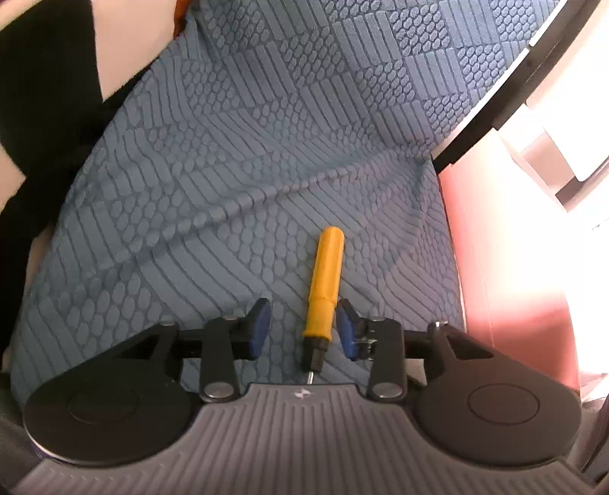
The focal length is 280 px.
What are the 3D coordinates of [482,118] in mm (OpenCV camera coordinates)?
(248, -169, 312)

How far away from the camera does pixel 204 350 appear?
0.252 feet

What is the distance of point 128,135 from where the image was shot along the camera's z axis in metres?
0.18

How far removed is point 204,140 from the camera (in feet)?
0.75

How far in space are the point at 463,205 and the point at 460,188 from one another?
0.089 ft

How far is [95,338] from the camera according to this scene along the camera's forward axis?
0.406ft

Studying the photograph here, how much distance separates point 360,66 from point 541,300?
30.7 centimetres

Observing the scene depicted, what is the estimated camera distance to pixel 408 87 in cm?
28.5

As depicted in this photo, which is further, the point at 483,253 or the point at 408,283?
the point at 483,253

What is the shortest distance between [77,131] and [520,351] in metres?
0.41

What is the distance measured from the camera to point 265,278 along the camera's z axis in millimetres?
191

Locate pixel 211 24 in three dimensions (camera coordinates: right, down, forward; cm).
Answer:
(-9.6, -21.9, 21.5)

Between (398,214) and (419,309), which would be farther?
(398,214)

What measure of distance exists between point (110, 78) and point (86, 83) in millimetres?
33

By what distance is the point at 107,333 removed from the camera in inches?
5.08

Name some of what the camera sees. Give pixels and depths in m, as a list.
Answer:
- yellow-handled screwdriver (323,289): 0.181 m
- blue patterned cushion (243,152): 0.241 m

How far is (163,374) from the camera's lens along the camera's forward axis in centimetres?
6.0

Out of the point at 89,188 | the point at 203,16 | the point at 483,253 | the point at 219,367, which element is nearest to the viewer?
the point at 219,367
